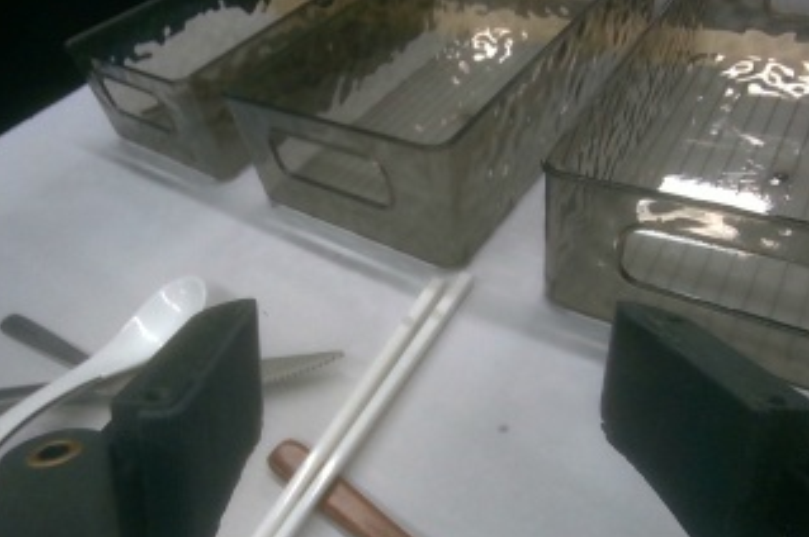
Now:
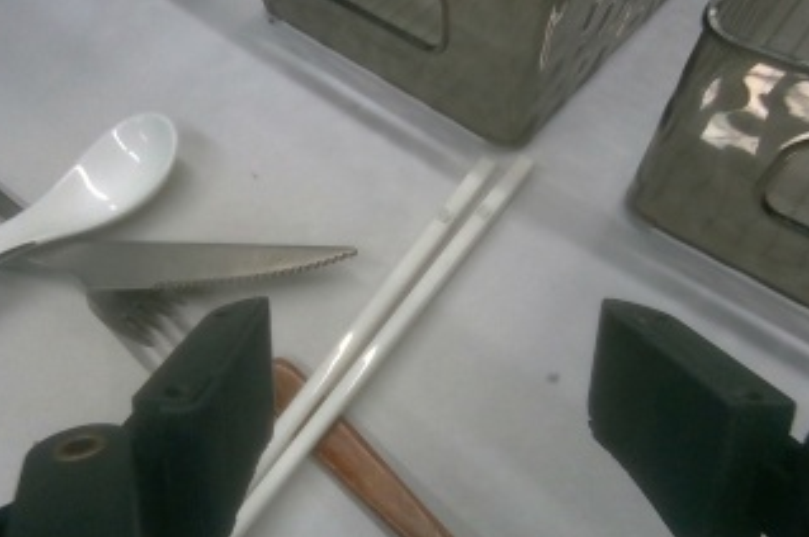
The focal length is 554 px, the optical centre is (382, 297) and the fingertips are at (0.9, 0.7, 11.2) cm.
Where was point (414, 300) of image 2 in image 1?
[390, 382]
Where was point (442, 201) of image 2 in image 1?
[406, 311]
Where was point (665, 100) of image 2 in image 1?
[543, 217]
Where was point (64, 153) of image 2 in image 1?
[122, 314]
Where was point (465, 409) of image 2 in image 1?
[437, 460]
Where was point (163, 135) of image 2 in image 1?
[197, 290]
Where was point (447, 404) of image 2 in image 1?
[423, 458]
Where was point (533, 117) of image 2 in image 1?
[466, 245]
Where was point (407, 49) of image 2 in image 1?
[370, 210]
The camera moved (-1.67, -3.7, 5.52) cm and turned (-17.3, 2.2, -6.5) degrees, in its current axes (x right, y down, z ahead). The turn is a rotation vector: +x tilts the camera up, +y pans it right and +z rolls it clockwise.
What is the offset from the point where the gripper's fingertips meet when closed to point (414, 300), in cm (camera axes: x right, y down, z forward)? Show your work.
In image 1: (390, 382)
Lens distortion: small
Without the rotation = (390, 382) rotated by (17.3, -2.2, 6.5) degrees = (368, 213)
Parallax in y = 213 - 300 = -87 px
Pixels from centre = 213 - 297 = -84 px
Depth = (focal length * move down - pixels from centre * move ahead) / parallax = (554 * (-3.7) - (-84) * 5.52) / (-87) = (-2049.8 - (-463.68)) / (-87) = -1586.12 / (-87) = 18.2 cm
Right of the camera = (x - centre x) * depth / focal length = (414 - 382) * 18.2 / 554 = 1.1 cm
Down from the camera = (y - centre y) * depth / focal length = (300 - 297) * 18.2 / 554 = 0.1 cm
From the fingertips = (right, down, depth) - fingertips = (1.1, 0.1, 18.2) - (0.9, 0.7, 11.2) = (0.2, -0.6, 7.0) cm
Between the fingers? no
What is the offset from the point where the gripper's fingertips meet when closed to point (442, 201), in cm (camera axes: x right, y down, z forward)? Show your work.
In image 1: (406, 311)
Lens distortion: small
Without the rotation = (406, 311) rotated by (17.3, -2.2, 6.5) degrees = (393, 142)
Parallax in y = 142 - 201 = -59 px
Pixels from centre = 142 - 297 = -155 px
Depth = (focal length * move down - pixels from centre * move ahead) / parallax = (554 * (-3.7) - (-155) * 5.52) / (-59) = (-2049.8 - (-855.6)) / (-59) = -1194.2 / (-59) = 20.2 cm
Right of the camera = (x - centre x) * depth / focal length = (442 - 382) * 20.2 / 554 = 2.2 cm
Down from the camera = (y - centre y) * depth / focal length = (201 - 297) * 20.2 / 554 = -3.5 cm
From the fingertips = (right, down, depth) - fingertips = (2.2, -3.5, 20.2) - (0.9, 0.7, 11.2) = (1.3, -4.2, 9.0) cm
Between the fingers? no
